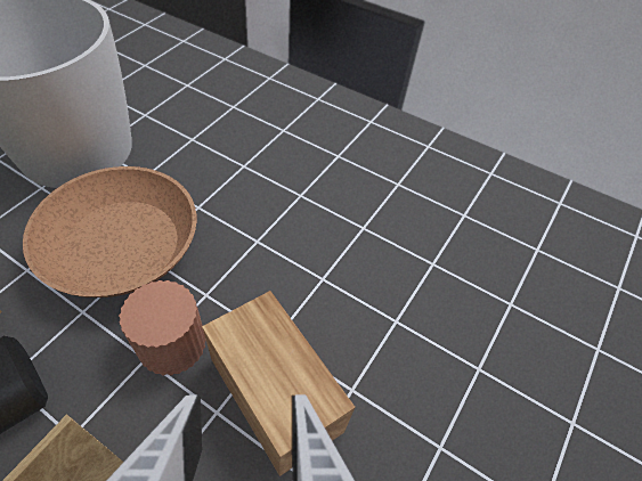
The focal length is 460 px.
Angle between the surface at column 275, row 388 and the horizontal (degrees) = 0
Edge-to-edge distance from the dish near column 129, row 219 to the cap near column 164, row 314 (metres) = 0.007
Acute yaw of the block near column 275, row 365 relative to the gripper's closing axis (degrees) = 58
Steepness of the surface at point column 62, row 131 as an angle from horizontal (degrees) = 84
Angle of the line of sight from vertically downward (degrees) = 39
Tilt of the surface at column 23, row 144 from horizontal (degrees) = 84
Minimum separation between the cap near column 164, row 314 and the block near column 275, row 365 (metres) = 0.005
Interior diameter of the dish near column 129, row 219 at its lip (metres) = 0.081
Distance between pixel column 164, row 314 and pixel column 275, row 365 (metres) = 0.053
